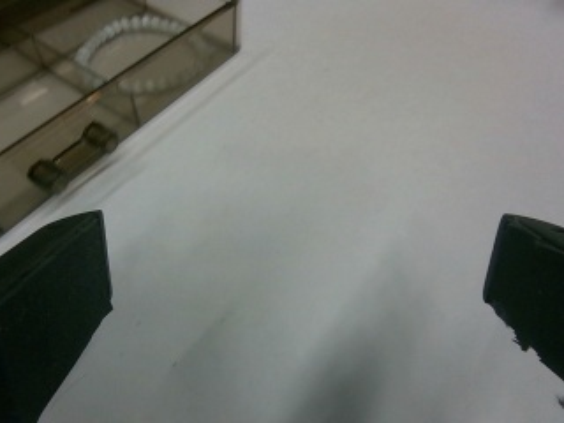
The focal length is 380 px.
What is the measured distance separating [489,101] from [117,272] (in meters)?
0.201

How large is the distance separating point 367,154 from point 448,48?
0.108 m

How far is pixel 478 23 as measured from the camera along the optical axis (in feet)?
0.826

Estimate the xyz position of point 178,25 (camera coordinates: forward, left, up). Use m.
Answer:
(0.220, 0.061, 0.109)

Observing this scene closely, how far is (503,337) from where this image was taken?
5.34 inches

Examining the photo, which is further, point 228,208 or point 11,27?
point 11,27

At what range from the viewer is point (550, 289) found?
2.93 inches

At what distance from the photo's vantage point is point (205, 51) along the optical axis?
0.186 m

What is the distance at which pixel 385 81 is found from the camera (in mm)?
209

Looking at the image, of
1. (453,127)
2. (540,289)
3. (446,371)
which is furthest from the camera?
(453,127)

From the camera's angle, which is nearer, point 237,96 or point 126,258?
point 126,258

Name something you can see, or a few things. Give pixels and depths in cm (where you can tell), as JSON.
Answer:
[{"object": "white bead ring", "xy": [127, 53]}, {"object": "small latch", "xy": [73, 157], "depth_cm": 14.0}]

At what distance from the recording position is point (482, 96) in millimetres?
209

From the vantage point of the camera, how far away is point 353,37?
23.0cm

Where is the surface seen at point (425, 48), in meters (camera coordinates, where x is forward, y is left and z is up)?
(0.230, -0.085, 0.097)

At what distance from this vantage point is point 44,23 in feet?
0.667

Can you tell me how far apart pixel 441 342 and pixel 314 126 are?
0.107m

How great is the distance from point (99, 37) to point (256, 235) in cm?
14.9
